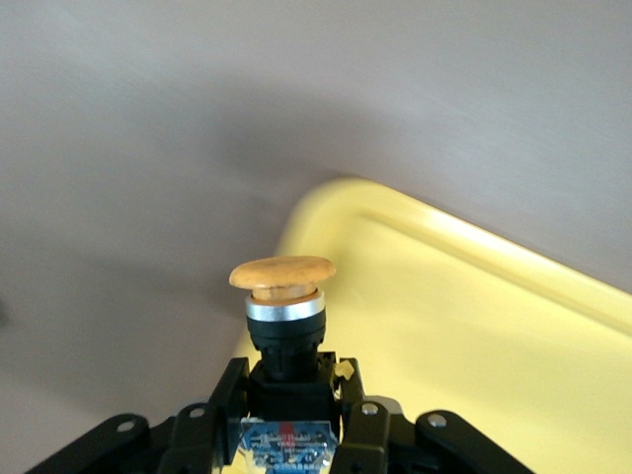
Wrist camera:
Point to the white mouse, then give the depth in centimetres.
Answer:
I'd need a view that shows the white mouse, and this one doesn't.
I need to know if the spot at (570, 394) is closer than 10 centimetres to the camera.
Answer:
No.
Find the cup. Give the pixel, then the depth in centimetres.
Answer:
This photo doesn't show any cup.
